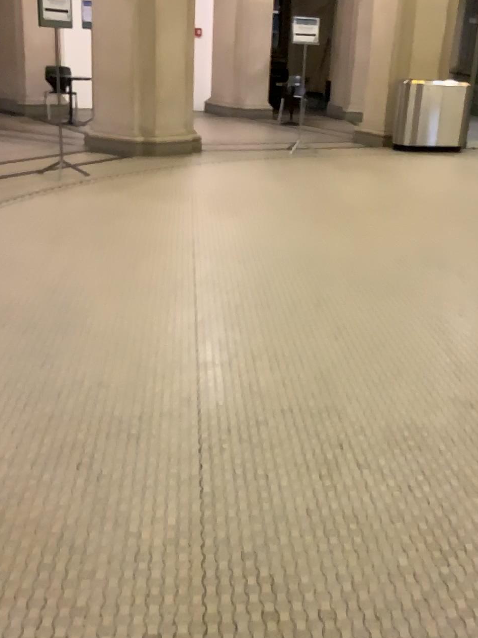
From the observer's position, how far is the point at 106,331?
4.24 metres

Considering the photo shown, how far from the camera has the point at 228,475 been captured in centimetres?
290

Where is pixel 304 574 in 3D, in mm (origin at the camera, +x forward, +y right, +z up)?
(2350, 191, -751)

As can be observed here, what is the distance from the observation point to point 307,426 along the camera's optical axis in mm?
3304

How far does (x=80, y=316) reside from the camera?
444 cm

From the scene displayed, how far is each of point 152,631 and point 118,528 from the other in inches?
19.9

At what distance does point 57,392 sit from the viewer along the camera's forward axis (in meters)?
3.52

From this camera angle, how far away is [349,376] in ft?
12.5

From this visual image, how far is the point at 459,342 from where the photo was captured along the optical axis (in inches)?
169

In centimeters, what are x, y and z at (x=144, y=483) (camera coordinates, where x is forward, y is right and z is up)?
(283, -33, -57)

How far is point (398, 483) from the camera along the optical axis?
2.88 meters

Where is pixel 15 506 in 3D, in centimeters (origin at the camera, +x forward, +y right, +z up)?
(264, -72, -61)

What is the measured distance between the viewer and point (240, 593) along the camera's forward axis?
226 centimetres
